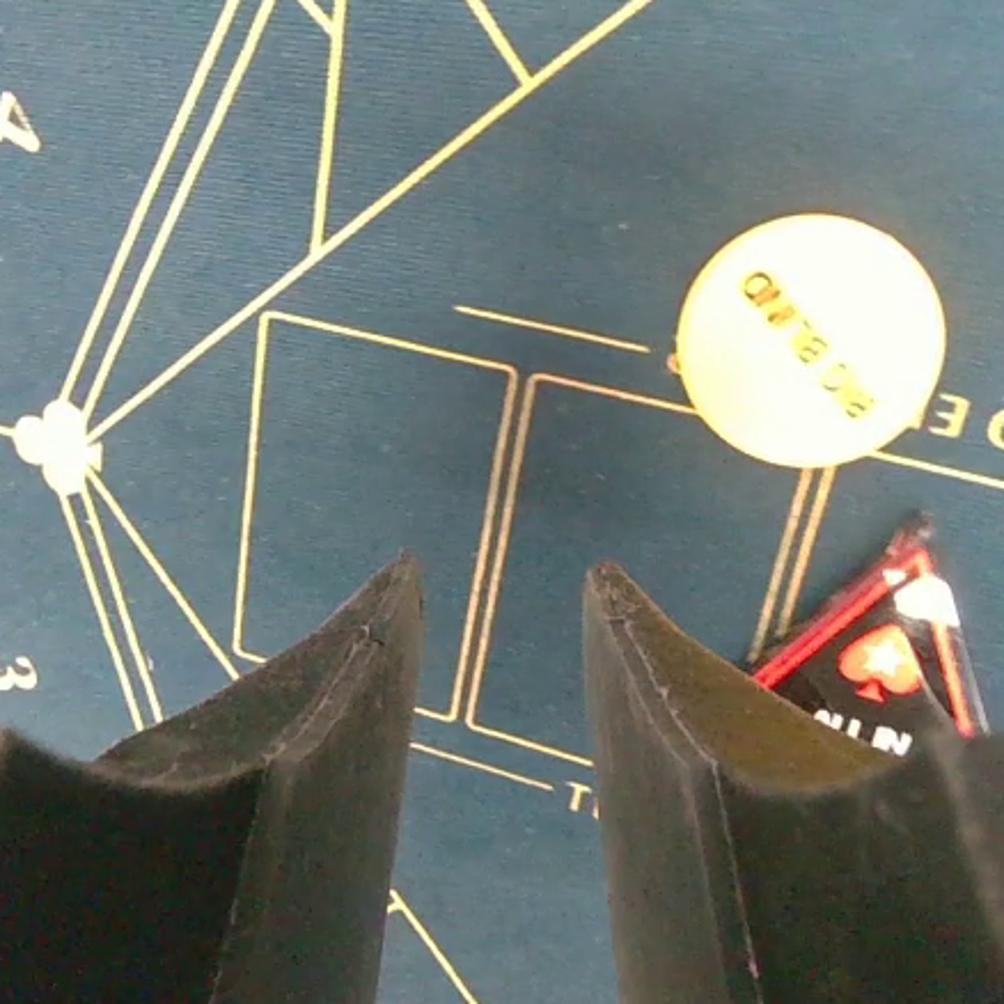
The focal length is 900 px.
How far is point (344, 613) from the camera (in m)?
0.118
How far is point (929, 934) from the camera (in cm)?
3.6
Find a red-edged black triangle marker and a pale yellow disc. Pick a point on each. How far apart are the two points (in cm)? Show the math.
Red-edged black triangle marker: pixel (876, 665), depth ≈ 18.1 cm
Pale yellow disc: pixel (810, 340), depth ≈ 17.2 cm
Offset across the image ≈ 6.7 cm
Depth offset = 18.1 - 17.2 = 0.9 cm
Straight-line distance = sqrt(offset across the image^2 + depth offset^2) = sqrt(6.7^2 + 0.9^2) = 6.8 cm
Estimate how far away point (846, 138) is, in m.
0.163
